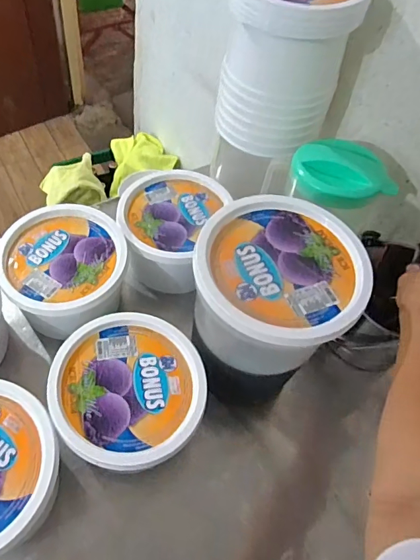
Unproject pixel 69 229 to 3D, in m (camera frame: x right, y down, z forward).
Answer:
(-0.202, -0.072, 0.602)

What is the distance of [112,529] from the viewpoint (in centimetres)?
50.1

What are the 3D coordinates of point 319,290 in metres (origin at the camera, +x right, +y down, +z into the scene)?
(0.103, 0.010, 0.440)

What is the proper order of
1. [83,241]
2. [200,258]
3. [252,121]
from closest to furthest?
[200,258]
[83,241]
[252,121]

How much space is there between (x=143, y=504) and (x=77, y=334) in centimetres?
21.7

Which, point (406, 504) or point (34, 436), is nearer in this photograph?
point (406, 504)

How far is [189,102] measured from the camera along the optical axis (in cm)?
118.1

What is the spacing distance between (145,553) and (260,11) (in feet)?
2.192

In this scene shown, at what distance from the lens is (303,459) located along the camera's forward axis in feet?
2.375

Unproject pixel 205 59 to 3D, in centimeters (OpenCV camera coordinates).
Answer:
(-1.6, -52.5, 104.0)

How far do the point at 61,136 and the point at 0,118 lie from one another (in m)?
0.313

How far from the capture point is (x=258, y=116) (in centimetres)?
67.0

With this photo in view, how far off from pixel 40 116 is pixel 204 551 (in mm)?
2267

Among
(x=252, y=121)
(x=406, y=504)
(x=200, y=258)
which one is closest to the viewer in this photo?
(x=406, y=504)

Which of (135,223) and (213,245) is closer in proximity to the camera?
(213,245)

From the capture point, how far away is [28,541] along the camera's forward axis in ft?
1.562

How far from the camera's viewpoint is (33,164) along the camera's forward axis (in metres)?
2.225

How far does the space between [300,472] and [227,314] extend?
1.400ft

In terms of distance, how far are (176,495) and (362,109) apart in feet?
2.003

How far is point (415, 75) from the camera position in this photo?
604mm

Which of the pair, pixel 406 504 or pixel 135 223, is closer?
pixel 406 504

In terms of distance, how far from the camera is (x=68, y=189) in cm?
110.1

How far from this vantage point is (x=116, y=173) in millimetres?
1289
